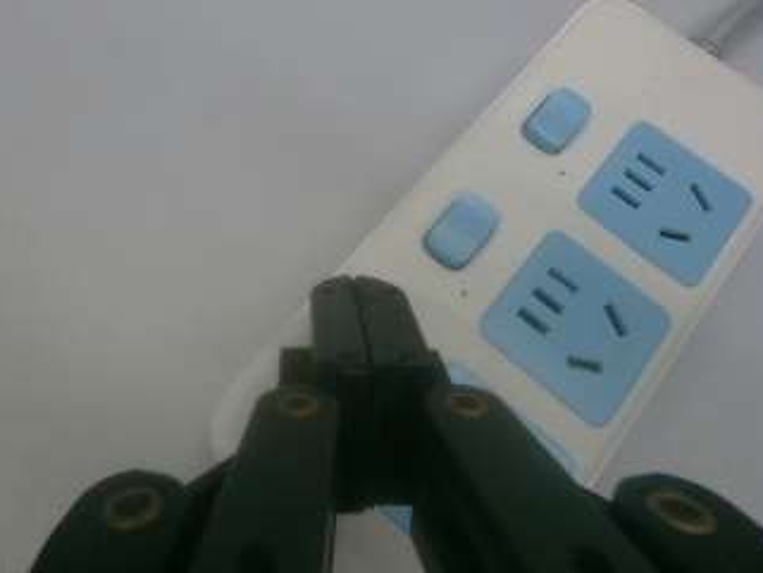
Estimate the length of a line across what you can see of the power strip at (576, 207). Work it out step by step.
Real size ~ 6.8 cm
Edge pixels: (475, 126), (702, 309)
Apparent size = sqrt((702 - 475)**2 + (309 - 126)**2) = 292 px
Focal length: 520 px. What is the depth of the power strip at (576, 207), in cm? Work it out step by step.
Distance from the camera = focal length * real size / apparent size = 520 * 6.8 / 292 = 12.1 cm
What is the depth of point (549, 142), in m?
0.130
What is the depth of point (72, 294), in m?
0.142
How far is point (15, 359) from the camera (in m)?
0.136
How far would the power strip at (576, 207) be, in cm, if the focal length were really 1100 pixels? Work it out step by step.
Distance from the camera = focal length * real size / apparent size = 1100 * 6.8 / 292 = 25.6 cm
